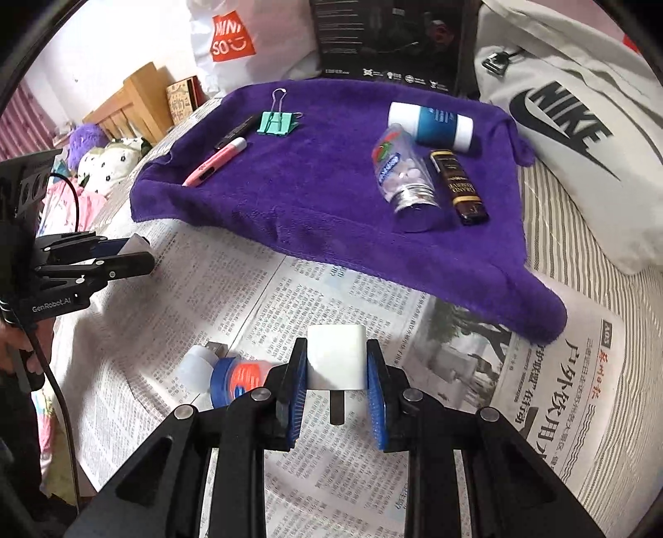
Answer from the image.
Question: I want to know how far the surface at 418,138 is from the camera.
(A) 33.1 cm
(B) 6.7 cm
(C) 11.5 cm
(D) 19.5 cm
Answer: (D) 19.5 cm

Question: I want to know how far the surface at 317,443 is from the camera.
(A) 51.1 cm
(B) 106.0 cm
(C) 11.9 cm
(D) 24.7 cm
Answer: (C) 11.9 cm

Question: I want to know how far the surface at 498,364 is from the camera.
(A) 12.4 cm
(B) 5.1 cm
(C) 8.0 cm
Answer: (A) 12.4 cm

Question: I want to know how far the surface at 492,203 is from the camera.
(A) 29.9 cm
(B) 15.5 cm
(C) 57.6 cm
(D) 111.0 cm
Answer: (B) 15.5 cm

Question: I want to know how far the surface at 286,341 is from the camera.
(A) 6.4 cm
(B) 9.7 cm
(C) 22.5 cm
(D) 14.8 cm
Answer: (D) 14.8 cm

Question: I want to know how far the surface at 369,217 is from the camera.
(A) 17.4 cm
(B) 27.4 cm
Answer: (A) 17.4 cm

